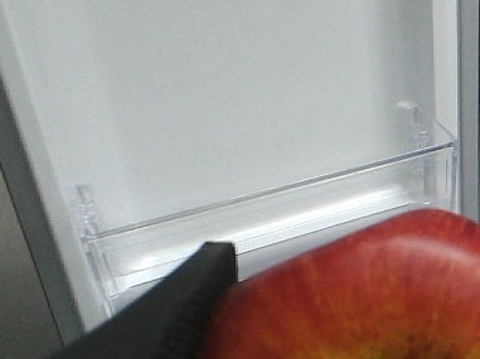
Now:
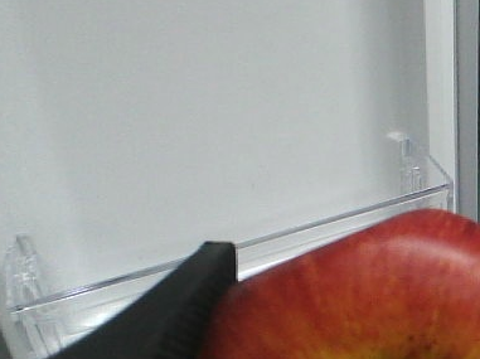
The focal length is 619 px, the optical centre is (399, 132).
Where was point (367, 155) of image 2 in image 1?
[379, 122]
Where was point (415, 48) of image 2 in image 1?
[423, 24]
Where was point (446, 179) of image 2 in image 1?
[451, 138]
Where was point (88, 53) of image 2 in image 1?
[143, 24]
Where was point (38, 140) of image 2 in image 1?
[98, 100]
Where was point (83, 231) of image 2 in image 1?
[133, 183]
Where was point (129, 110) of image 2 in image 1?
[175, 76]
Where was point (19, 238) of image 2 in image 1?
[79, 188]
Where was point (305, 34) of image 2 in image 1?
[327, 11]
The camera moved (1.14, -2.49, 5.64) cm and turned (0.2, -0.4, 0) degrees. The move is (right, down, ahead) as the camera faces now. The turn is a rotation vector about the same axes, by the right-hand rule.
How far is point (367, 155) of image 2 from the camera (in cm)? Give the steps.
In image 1: (379, 122)
Lens distortion: small
With the camera's turn undone = (379, 122) rotated by (-0.2, 0.4, 0) degrees = (383, 124)
Parallax in y = 124 - 155 = -31 px
Pixels from centre = 124 - 132 = -8 px
Depth = (focal length × move down - pixels from centre × move ahead) / parallax = (619 × (-2.49) - (-8) × 5.64) / (-31) = (-1541.31 - (-45.12)) / (-31) = -1496.19 / (-31) = 48.3 cm
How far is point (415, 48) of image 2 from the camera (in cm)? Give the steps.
In image 1: (423, 24)
Lens distortion: small
With the camera's turn undone = (423, 24) rotated by (-0.2, 0.4, 0) degrees = (427, 26)
Parallax in y = 26 - 48 = -22 px
Pixels from centre = 26 - 132 = -106 px
Depth = (focal length × move down - pixels from centre × move ahead) / parallax = (619 × (-2.49) - (-106) × 5.64) / (-22) = (-1541.31 - (-597.84)) / (-22) = -943.47 / (-22) = 42.9 cm
